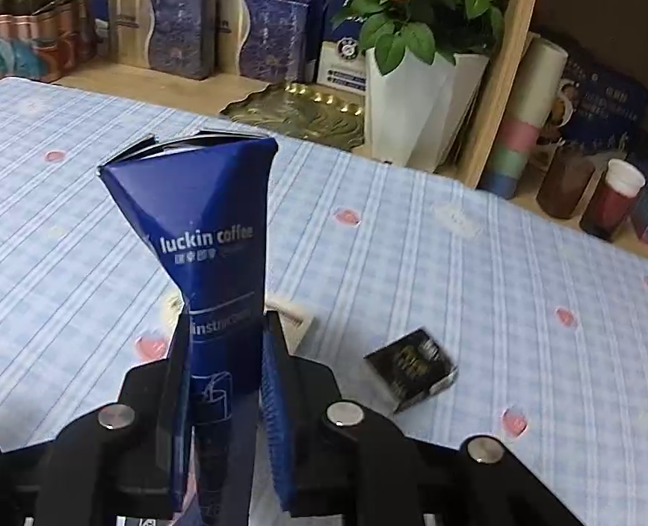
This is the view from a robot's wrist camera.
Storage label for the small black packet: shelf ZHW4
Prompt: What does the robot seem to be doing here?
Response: Picking up or moving a packet

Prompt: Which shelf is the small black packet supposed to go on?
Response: Shelf ZHW4

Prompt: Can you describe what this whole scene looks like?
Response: A black gripper is holding up a dark blue packet above a table covered with a pale blue checked cloth. A small black packet lies on the cloth nearby. Behind it are wooden shelves with packaged goods, a golden tray, a leafy plant in a white pot and some jars or cups.

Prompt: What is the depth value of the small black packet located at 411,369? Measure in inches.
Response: 13.6

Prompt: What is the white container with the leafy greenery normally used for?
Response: Holding a plant

